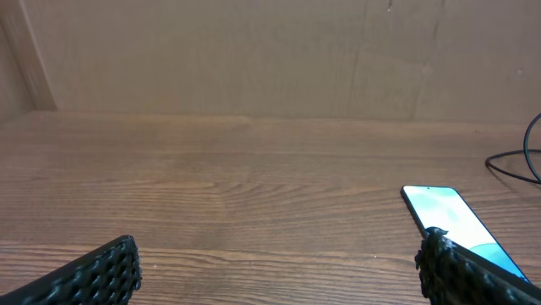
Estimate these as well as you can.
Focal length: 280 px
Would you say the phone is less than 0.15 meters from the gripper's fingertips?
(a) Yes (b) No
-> b
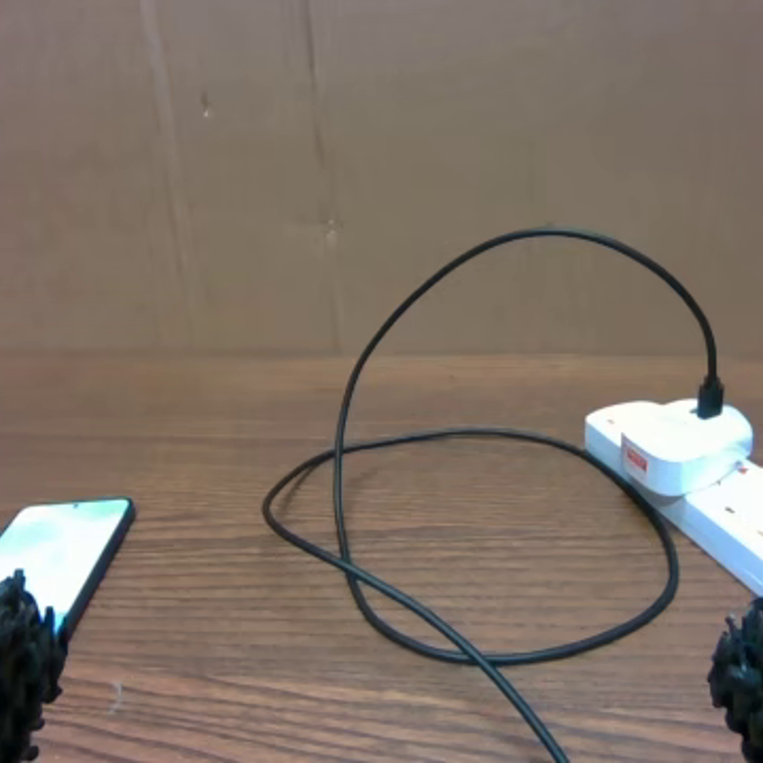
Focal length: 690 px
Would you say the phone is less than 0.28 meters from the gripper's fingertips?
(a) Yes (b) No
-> b
